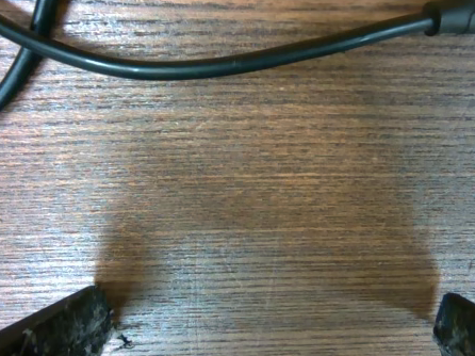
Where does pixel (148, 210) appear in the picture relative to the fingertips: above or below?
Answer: above
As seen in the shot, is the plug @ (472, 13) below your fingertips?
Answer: no
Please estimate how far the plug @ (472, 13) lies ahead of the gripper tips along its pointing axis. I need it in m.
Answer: 0.006
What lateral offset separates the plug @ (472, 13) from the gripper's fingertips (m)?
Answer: 0.040 to the right
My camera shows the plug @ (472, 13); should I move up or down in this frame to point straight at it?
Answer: up
